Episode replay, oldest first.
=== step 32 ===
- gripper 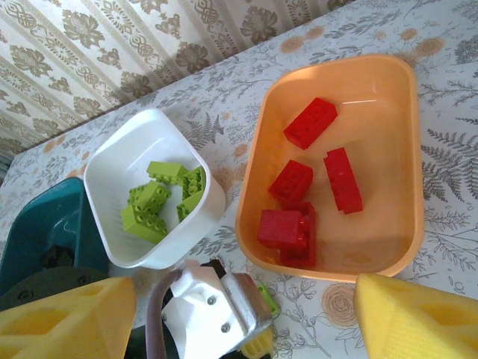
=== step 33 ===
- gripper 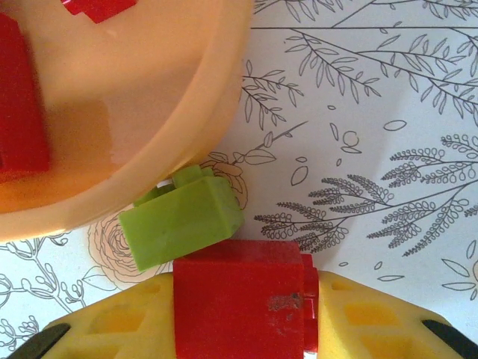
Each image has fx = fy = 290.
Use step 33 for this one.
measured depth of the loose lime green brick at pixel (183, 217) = 87 mm.
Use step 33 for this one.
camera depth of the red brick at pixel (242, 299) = 83 mm.
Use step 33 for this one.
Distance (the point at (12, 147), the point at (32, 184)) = 25 mm.
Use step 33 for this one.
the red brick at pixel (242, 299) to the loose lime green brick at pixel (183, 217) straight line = 29 mm.
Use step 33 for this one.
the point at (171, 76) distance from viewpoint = 116 mm.
